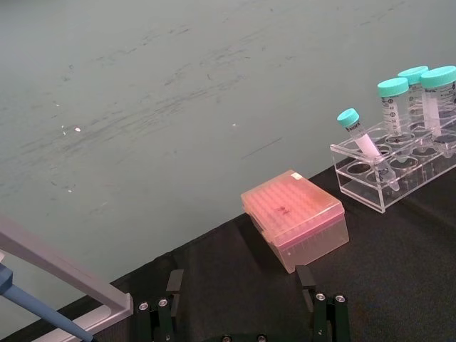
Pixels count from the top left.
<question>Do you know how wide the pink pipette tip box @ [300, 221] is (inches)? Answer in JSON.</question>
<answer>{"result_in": 3.4}</answer>
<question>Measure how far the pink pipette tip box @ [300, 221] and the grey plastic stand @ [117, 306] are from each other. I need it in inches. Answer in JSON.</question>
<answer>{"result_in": 9.2}</answer>
